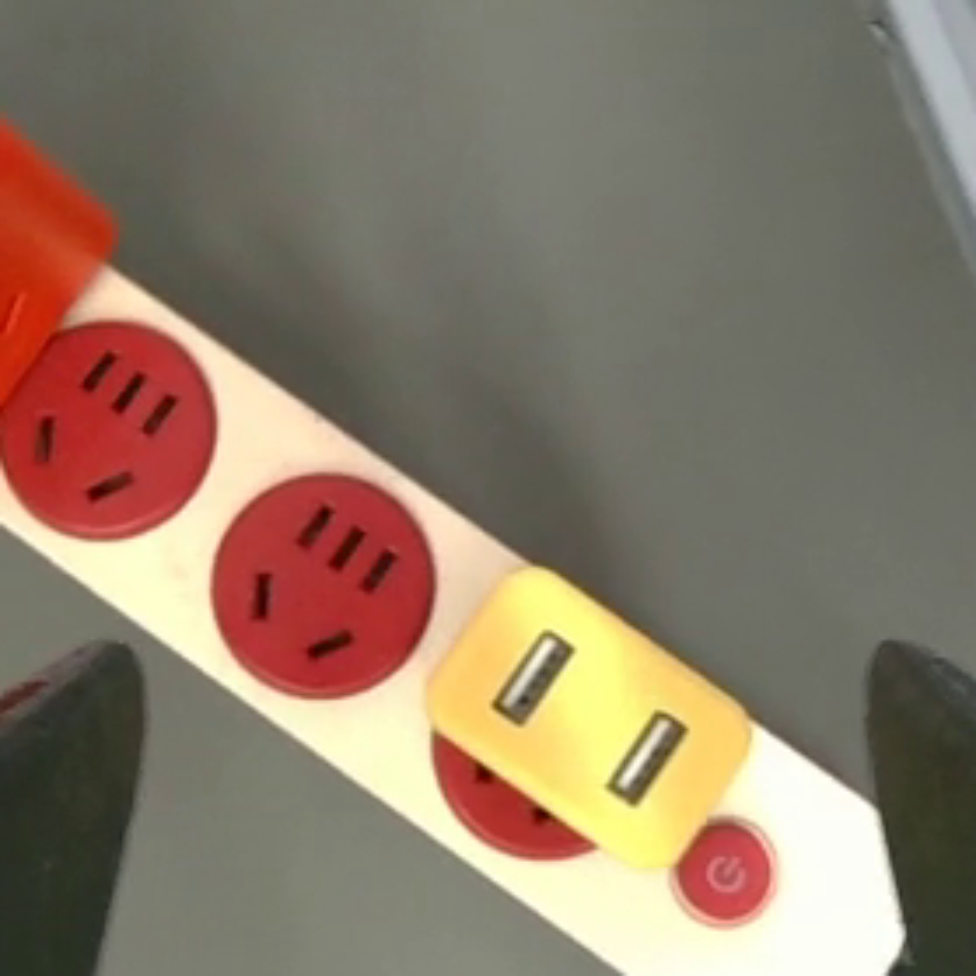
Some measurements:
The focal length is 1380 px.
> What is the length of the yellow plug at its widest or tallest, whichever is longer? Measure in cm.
4.0cm.
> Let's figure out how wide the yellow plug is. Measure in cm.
2.6cm.
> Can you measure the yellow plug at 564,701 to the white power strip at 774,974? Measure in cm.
7.2cm.
